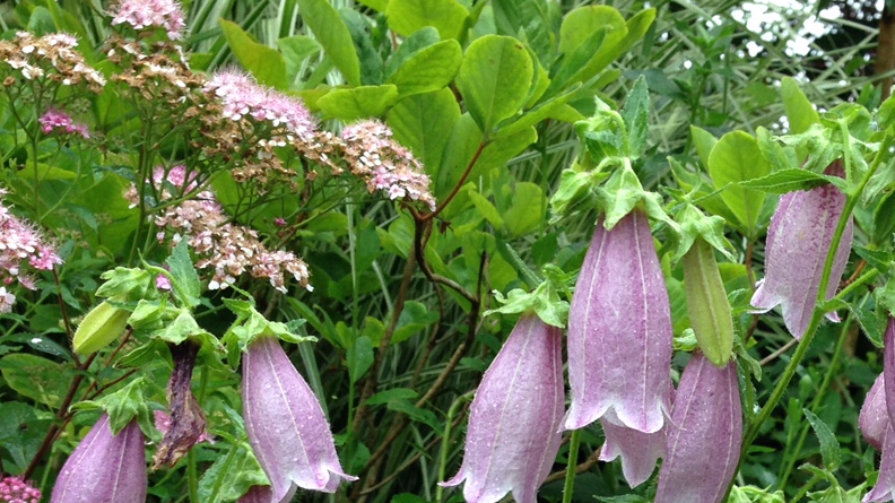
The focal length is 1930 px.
[request] Checking: how far is the drooping bell-shaped flower @ x=622, y=331 from pixel x=704, y=432? No need to be exact.
[reply] roughly 3 cm
[request] Does pixel x=489, y=69 lie farther from the camera than the drooping bell-shaped flower @ x=622, y=331? (Y/N)
[reply] Y
[request] What's the range from the camera to pixel x=704, y=432? No need to be exact.
[reply] roughly 41 cm
[request] Estimate how far from the lens pixel x=694, y=426 is. No need to be exact.
[reply] roughly 41 cm
[request] What's the depth of pixel x=510, y=426 in this frame? No need to be exact.
[reply] roughly 42 cm
